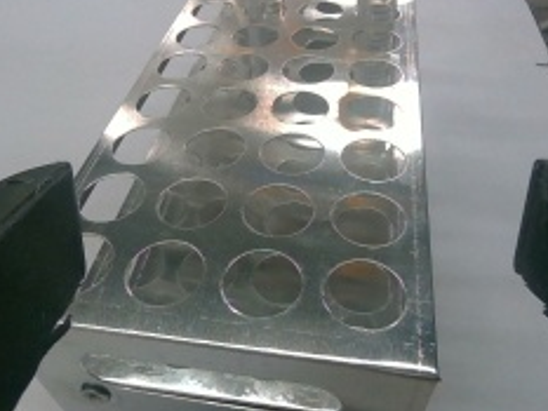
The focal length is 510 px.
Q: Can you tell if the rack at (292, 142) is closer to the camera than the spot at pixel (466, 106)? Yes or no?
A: Yes.
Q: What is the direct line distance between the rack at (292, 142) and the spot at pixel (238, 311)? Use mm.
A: The distance is about 60 millimetres.
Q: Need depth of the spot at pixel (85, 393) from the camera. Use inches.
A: About 5.7 inches.
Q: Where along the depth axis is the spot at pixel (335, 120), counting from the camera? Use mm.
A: 163 millimetres from the camera.
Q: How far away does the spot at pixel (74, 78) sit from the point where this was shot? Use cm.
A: It's roughly 32.6 centimetres from the lens.
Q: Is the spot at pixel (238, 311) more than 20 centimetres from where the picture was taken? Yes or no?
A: No.
